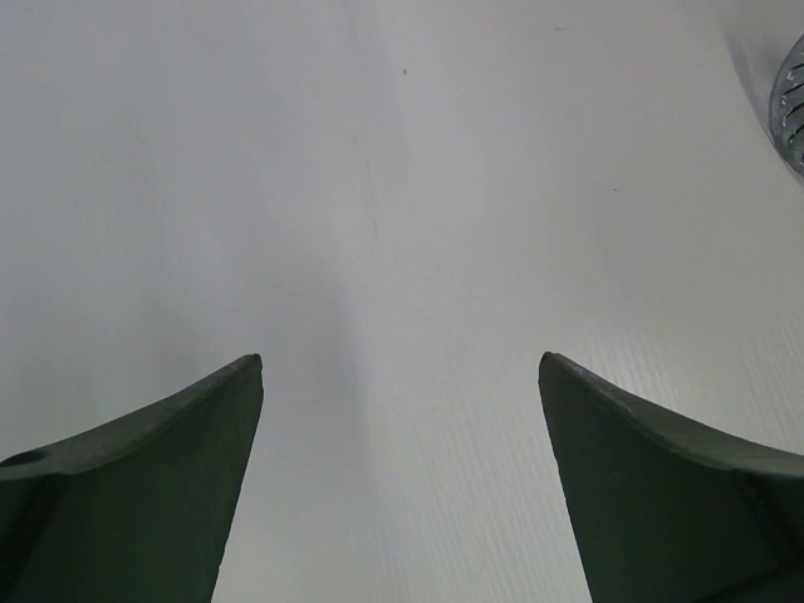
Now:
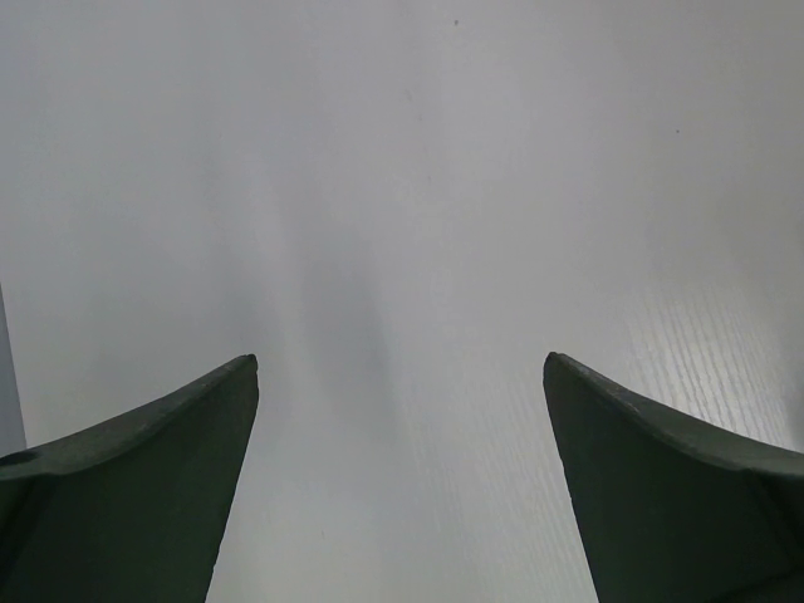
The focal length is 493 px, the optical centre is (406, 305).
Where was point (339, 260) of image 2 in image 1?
[279, 308]
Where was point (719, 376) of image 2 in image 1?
hidden
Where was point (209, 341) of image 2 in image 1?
[129, 395]
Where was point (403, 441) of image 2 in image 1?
[345, 503]
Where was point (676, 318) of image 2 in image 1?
[618, 371]
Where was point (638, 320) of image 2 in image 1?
hidden
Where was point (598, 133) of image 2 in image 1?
[542, 188]
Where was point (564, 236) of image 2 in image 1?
[510, 288]
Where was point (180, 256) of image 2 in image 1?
[99, 300]
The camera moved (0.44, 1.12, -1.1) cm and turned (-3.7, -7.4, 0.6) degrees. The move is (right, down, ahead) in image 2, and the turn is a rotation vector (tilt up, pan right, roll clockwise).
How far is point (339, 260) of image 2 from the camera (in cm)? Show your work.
Match in image 1: (279, 308)
Lens distortion: small
Corrected for the turn = (279, 308) rotated by (3.7, 7.4, -0.6) degrees = (345, 277)
Parallax in y = 277 - 260 = 17 px
Pixels from centre = 277 - 305 = -28 px
Depth = (focal length * move down - pixels from centre * move ahead) / parallax = (493 * 1.12 - (-28) * (-1.1)) / 17 = (552.16 - 30.8) / 17 = 521.36 / 17 = 30.7 cm
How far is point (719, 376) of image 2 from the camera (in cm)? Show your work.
Match in image 1: hidden, so can't triangulate
Depth ≈ 27.0 cm
